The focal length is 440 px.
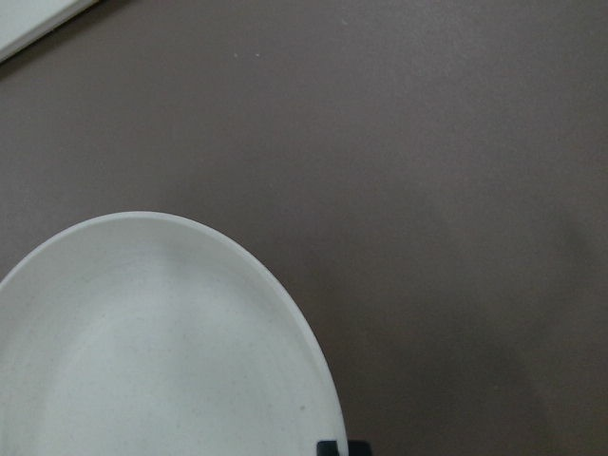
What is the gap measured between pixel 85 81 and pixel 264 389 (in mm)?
238

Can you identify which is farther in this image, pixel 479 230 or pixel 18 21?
pixel 18 21

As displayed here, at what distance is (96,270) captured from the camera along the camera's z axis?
0.210 metres

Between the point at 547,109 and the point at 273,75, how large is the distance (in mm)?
140

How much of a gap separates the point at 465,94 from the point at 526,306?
0.101 metres

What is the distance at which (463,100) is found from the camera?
0.684 ft

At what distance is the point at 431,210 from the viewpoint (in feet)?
0.660

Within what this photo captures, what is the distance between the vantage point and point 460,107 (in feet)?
0.682

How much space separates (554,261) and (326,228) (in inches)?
3.91

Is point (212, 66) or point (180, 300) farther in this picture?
point (212, 66)

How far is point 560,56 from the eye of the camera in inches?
7.81

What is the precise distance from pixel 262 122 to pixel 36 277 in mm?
136

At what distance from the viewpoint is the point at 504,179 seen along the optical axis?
194mm

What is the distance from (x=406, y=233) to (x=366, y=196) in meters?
0.027

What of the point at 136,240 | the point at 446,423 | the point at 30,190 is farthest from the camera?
the point at 30,190

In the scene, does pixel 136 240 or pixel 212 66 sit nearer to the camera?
pixel 136 240

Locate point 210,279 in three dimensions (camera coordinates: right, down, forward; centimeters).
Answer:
(-4.4, 2.4, 20.3)

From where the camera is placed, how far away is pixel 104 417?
213mm

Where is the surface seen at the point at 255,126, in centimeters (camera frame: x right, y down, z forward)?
(-2.8, -5.5, 24.3)

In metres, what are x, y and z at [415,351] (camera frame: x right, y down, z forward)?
(0.048, 0.054, 0.189)

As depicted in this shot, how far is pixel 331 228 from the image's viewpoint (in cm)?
21.5

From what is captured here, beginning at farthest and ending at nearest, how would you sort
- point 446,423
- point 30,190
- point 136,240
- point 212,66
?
point 30,190 → point 212,66 → point 136,240 → point 446,423

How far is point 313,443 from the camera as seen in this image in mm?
172
